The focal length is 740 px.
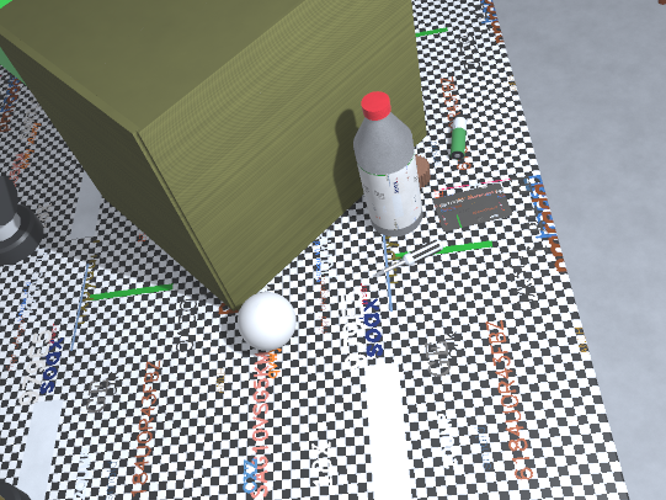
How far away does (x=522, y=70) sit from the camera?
87.37 inches

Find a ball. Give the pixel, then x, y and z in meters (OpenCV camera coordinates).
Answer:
(266, 320), at (-0.073, 0.077, 0.808)

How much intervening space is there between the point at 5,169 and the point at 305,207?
53.7 centimetres

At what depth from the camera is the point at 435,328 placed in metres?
0.836

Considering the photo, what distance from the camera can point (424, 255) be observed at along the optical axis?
88.1 cm

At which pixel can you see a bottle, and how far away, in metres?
(388, 168), 0.812 metres

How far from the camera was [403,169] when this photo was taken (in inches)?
32.39

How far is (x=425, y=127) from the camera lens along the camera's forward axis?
989mm

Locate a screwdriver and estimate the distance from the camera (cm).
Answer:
(416,255), 87.8 cm

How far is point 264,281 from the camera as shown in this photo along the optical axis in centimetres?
90.3

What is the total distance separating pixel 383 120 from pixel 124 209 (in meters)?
0.395

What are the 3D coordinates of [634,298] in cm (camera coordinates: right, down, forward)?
(69.3, 11.2, 173.7)

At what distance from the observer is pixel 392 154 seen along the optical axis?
80.1cm

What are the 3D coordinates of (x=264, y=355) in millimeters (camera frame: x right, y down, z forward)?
(-80, 122, 855)

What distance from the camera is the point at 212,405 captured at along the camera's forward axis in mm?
829
